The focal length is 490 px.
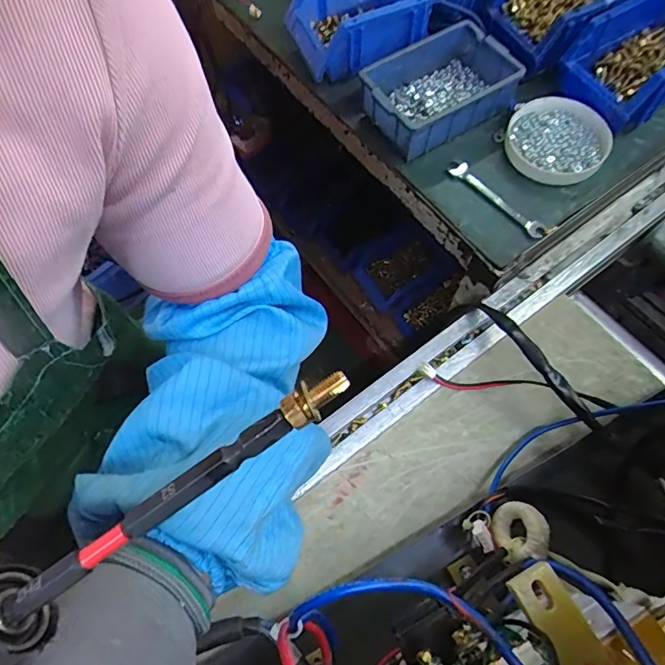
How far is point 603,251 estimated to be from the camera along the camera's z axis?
1.665 ft

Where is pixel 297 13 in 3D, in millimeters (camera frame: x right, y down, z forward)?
(-40, -363, 553)

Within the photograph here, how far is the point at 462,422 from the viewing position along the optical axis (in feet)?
1.431

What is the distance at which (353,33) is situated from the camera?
1.705ft

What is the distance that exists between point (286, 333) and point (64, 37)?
181 mm

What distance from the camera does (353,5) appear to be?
587 millimetres

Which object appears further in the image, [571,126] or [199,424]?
[571,126]

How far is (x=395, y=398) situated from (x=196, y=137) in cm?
30.7

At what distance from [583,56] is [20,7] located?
1.885 feet

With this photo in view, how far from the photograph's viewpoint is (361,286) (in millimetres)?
931

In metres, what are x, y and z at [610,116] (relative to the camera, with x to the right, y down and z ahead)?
(0.308, -0.239, 0.538)

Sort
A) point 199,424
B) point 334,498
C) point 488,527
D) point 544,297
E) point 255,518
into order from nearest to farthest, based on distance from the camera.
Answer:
point 255,518
point 199,424
point 488,527
point 334,498
point 544,297

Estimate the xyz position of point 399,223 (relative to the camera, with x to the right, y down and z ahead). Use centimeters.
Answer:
(11.7, -18.9, 84.4)

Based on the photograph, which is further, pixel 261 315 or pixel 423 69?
pixel 423 69

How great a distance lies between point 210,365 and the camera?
267 millimetres

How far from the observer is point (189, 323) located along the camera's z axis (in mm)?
287

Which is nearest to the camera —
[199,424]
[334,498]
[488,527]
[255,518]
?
[255,518]

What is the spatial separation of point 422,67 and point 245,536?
53.2cm

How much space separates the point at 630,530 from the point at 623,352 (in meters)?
0.170

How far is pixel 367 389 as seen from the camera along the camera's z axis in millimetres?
449

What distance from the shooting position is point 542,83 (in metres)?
0.550

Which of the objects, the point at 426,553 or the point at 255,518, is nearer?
the point at 255,518

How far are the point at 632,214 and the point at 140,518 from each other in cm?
60.1
